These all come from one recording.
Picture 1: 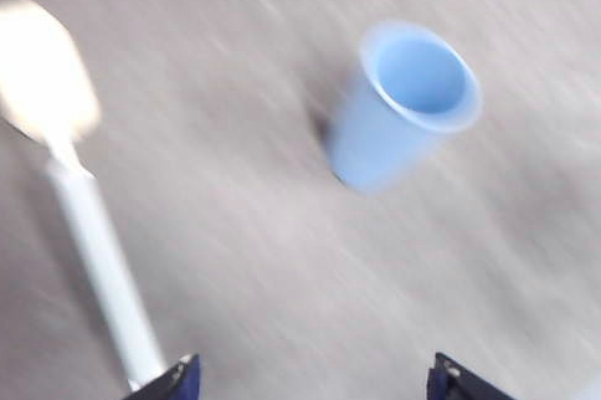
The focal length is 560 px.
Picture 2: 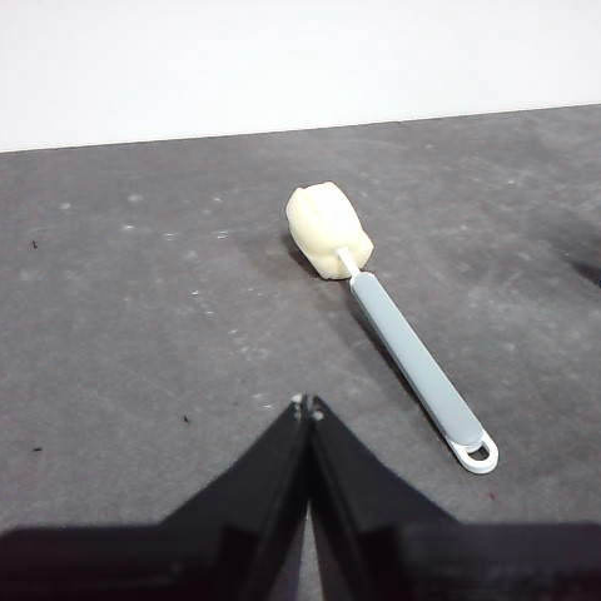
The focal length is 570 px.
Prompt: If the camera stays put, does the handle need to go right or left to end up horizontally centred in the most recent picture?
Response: left

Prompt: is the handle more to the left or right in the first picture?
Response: left

